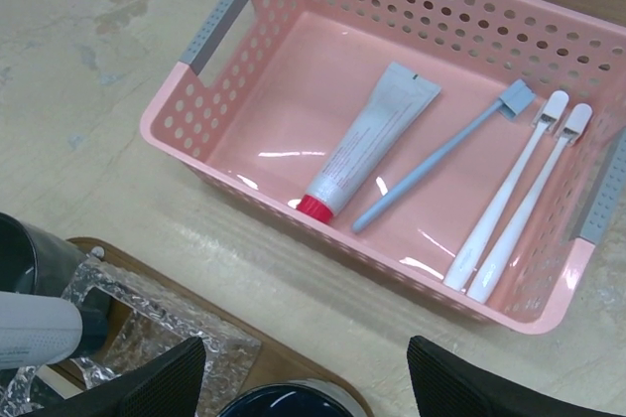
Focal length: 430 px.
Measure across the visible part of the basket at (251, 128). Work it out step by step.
Actual size ≈ 29.8 cm
Edges: (197, 34), (617, 203)
Apparent size = √((617 - 197)² + (203 - 34)²) = 453 px
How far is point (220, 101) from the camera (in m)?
0.36
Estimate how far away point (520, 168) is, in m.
0.33
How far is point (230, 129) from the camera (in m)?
0.38
